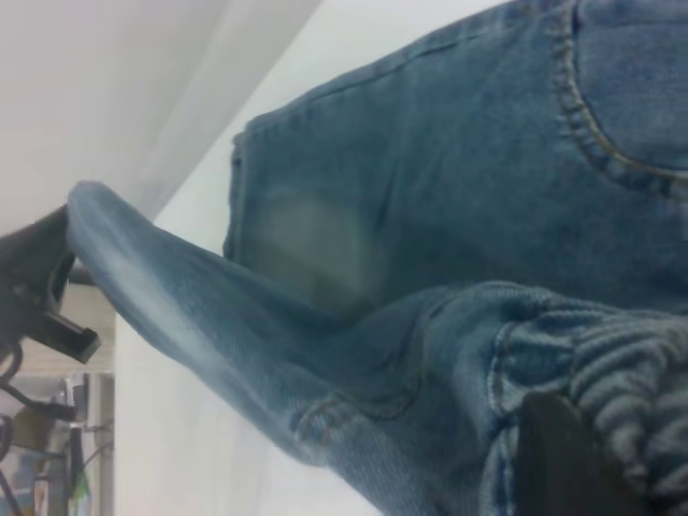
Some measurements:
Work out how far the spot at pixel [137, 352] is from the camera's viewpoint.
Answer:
88.6 cm.
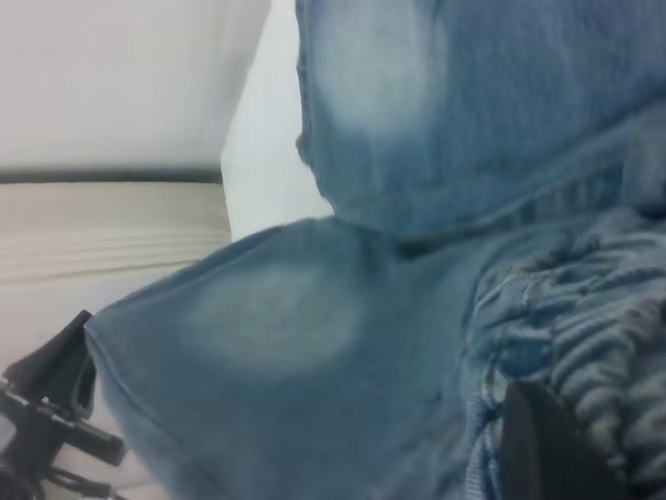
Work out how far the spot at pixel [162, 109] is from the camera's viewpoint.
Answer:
93.6 cm.
